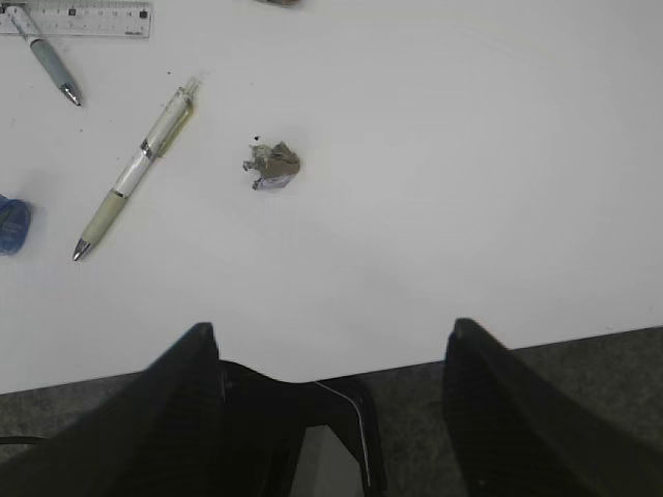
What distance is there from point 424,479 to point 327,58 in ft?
3.35

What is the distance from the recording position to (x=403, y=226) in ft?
1.15

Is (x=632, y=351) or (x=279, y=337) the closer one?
(x=279, y=337)

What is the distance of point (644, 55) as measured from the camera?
1.141ft

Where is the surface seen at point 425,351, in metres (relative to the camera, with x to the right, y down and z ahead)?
(0.061, 0.083, 0.343)

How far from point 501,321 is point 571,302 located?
0.05 m

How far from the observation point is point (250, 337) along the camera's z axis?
350mm

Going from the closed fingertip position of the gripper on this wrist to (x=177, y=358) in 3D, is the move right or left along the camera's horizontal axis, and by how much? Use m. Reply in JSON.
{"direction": "left", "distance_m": 0.029}

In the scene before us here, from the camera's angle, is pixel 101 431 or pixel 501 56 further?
pixel 501 56

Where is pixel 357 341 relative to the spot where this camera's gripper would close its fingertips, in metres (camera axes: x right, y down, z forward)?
(0.017, 0.051, 0.225)

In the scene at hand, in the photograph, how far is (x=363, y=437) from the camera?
948mm

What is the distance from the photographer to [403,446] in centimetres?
111.2

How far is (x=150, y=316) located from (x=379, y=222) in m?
0.17

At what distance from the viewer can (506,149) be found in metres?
0.35

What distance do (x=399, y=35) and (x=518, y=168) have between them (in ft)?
0.41

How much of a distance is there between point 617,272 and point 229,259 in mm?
261

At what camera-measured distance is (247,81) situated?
364 mm

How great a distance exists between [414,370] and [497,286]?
0.83 meters

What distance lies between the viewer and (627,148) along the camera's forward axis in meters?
0.34

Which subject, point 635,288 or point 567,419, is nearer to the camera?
point 567,419

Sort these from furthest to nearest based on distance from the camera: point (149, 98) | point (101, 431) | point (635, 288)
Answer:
point (149, 98), point (635, 288), point (101, 431)

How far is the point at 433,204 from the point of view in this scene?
0.35m

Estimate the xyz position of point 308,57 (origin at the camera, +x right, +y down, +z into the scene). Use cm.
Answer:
(-1.8, -12.2, 36.3)

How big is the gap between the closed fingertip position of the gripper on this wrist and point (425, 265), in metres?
0.23

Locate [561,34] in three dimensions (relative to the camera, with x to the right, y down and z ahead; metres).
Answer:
(0.157, -0.133, 0.353)

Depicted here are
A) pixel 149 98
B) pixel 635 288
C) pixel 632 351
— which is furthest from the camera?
pixel 632 351

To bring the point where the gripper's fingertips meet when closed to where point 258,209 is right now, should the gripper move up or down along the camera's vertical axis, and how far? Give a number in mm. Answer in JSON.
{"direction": "up", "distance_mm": 39}
